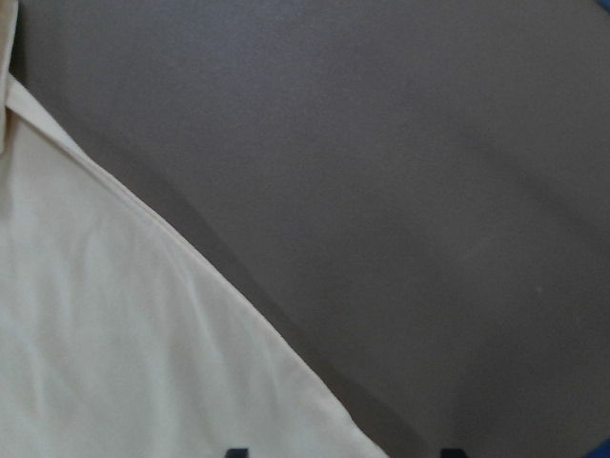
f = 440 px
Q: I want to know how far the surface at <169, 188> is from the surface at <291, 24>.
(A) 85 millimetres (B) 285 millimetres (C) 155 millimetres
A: A
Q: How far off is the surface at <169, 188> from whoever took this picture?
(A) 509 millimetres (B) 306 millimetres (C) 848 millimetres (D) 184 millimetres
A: D
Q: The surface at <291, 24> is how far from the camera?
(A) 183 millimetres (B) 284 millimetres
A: A
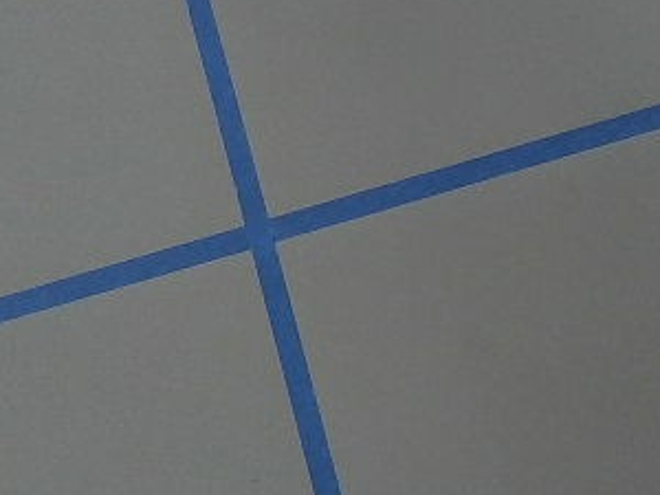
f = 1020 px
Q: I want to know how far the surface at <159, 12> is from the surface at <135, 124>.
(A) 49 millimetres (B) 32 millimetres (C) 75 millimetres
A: A
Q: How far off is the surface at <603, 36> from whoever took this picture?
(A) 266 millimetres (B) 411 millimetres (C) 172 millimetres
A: B
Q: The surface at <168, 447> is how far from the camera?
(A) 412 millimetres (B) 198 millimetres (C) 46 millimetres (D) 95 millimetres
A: A
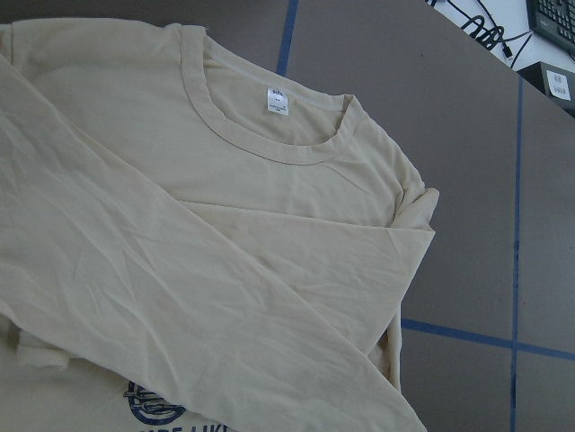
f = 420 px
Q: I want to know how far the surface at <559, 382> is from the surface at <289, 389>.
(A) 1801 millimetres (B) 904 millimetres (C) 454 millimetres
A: C
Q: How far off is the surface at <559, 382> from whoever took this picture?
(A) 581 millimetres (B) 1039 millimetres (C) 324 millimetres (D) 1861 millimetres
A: A
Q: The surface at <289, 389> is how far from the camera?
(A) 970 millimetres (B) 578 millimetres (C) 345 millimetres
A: C
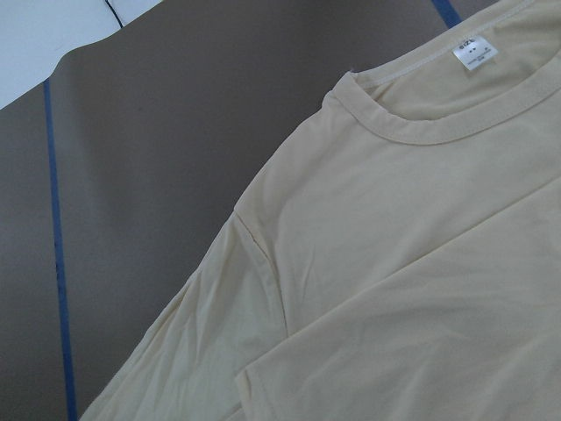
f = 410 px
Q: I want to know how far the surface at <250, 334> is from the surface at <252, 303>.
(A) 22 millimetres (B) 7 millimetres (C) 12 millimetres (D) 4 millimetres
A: A
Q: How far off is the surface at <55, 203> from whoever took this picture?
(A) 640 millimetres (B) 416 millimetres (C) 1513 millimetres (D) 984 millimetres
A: B
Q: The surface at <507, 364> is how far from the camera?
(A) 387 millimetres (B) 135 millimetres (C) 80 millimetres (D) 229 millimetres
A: D
